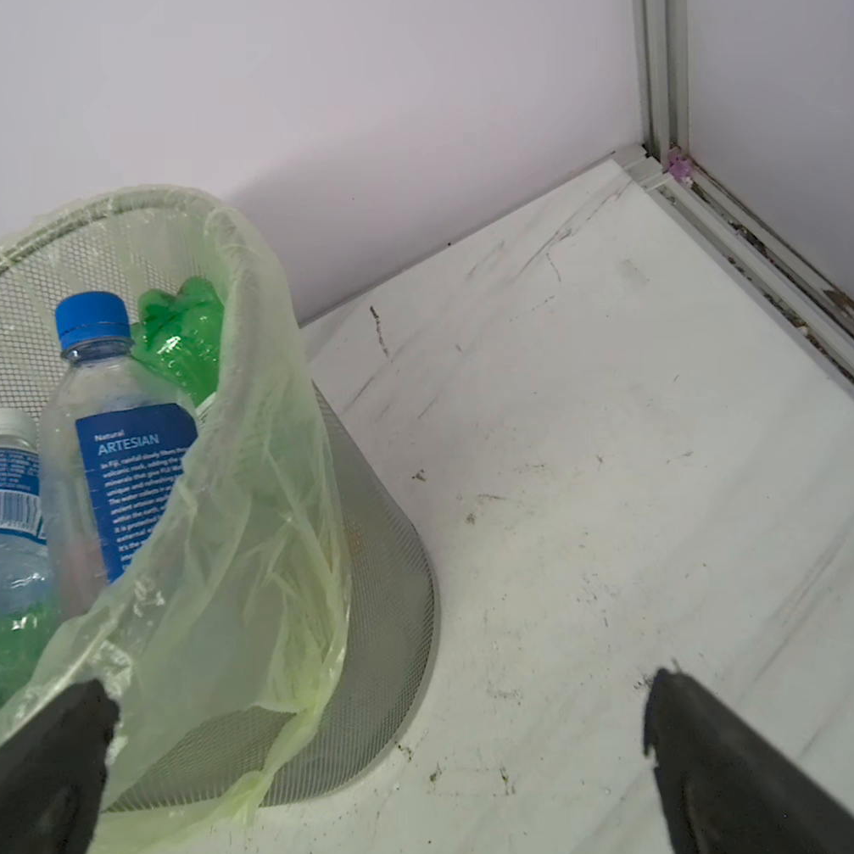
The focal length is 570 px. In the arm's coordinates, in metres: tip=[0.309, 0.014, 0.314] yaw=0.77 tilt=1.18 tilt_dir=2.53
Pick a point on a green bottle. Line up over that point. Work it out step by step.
Green bottle: at (183, 330)
Spot straight below the gripper: (604, 829)
Error right in the image ≈ -0.141 m
Error up in the image ≈ 0.191 m
Image right, in the arm's axes = (cos(yaw), sin(yaw)) = (cos(0.77), sin(0.77)) = (0.718, 0.696)
Image up, in the arm's axes = (-sin(yaw), cos(yaw)) = (-0.696, 0.718)
Move = error right × image right + error up × image up = -0.141 × (0.718, 0.696) + 0.191 × (-0.696, 0.718) = (-0.234, 0.039) m
Goal = tip + move = (0.309, 0.014) + (-0.234, 0.039) = (0.075, 0.053) m
Length of the move = √((-0.234)² + 0.039²) = 0.237 m
Lined up already (within 0.02 m)? 0.237 ≥ 0.02, so no
